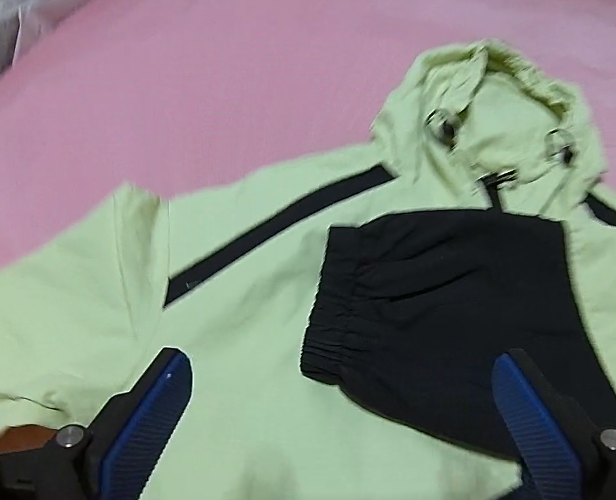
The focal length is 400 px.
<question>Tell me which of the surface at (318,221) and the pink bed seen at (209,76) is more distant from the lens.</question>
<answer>the pink bed seen at (209,76)</answer>
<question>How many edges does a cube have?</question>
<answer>Twelve edges</answer>
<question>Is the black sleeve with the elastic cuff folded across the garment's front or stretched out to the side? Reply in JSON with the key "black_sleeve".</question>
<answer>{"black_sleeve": "folded across the front"}</answer>
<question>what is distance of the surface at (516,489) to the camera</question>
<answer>around 17.4 cm</answer>
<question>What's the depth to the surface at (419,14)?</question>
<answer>around 64.3 cm</answer>
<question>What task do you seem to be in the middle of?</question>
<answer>Folding a jacket</answer>
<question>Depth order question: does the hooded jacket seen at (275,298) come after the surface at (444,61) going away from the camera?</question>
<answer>no</answer>
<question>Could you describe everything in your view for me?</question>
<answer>A pale yellow-green hooded garment with black stripes lies on a pink surface. One black sleeve with a gathered elastic cuff is laid across its front. My two gripper fingers, black with blue pads, show at the bottom of the view.</answer>
